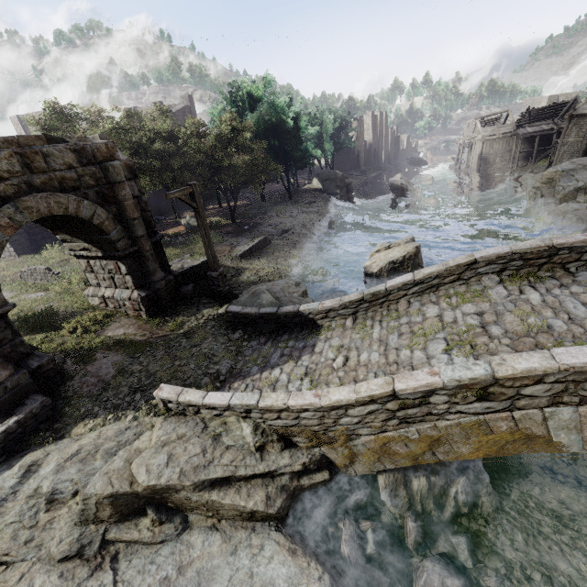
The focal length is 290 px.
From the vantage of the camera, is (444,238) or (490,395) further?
(444,238)

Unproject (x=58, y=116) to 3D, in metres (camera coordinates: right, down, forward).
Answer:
(-14.29, -10.78, 17.83)

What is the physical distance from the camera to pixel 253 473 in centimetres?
576

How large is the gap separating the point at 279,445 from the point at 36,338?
9840 millimetres

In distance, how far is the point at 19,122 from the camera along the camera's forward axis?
124ft

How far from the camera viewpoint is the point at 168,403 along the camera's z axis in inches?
284

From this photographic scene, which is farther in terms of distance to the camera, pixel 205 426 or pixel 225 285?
pixel 225 285

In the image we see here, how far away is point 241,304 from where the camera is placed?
11570 millimetres

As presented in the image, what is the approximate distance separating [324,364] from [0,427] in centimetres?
774

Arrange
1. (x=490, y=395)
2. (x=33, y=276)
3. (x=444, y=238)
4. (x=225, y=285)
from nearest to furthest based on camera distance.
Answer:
(x=490, y=395), (x=225, y=285), (x=33, y=276), (x=444, y=238)

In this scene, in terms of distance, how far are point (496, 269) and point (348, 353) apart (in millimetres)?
4091

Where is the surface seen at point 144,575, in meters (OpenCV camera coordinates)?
(-2.54, 4.81, 5.00)

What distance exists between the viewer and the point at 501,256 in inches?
269

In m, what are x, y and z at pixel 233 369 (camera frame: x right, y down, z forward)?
(-1.75, 2.20, 8.53)

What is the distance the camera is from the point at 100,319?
11.3 metres

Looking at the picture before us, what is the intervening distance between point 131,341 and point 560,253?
1241 cm

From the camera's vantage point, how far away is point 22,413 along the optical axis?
7.16m

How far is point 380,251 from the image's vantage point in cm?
1675

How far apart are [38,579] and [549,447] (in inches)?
336

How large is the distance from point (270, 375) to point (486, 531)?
565cm

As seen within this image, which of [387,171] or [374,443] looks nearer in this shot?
[374,443]

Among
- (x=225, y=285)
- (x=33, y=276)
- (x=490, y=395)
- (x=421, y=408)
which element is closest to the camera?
(x=490, y=395)

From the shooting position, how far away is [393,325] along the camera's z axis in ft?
24.5
